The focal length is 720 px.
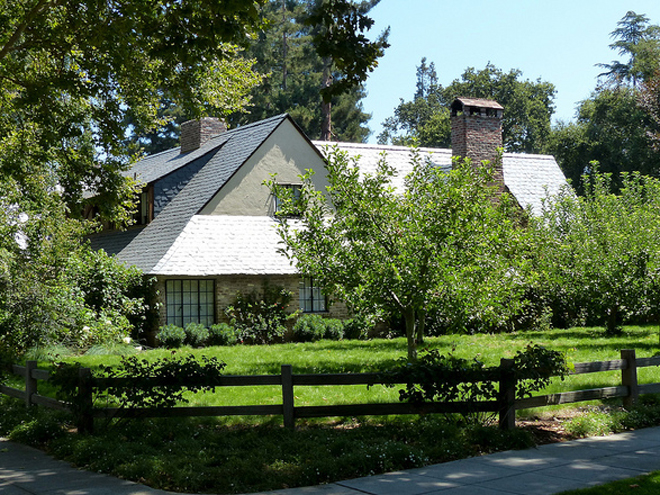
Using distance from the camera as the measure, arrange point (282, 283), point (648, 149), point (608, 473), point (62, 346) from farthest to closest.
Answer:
point (648, 149) > point (282, 283) > point (62, 346) > point (608, 473)

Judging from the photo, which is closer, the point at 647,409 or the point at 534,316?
the point at 647,409

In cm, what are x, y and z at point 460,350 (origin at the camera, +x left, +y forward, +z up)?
(-347, 1916, -274)

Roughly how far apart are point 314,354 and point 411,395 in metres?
9.26

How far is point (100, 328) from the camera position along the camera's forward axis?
20.1 metres

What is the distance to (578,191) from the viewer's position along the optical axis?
52062 millimetres

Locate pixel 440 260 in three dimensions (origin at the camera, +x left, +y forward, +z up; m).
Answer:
(-2.06, 13.42, -0.24)

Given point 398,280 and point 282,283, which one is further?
point 282,283

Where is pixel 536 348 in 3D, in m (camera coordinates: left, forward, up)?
(-2.78, 9.72, -1.36)

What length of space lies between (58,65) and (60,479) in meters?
9.47

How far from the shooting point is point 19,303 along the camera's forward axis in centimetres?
1844

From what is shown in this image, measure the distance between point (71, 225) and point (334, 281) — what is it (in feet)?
28.3

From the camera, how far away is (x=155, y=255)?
926 inches

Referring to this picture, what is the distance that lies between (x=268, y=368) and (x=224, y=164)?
1278cm

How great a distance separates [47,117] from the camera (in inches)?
535

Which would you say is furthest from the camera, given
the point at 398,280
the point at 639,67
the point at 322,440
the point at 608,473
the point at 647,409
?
the point at 639,67

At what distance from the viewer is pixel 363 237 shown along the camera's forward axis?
1410 centimetres

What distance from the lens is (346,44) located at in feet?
29.8

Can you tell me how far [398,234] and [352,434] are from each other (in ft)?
19.2

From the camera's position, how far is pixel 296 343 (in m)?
22.5

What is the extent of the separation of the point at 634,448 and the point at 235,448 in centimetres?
480

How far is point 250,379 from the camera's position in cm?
932
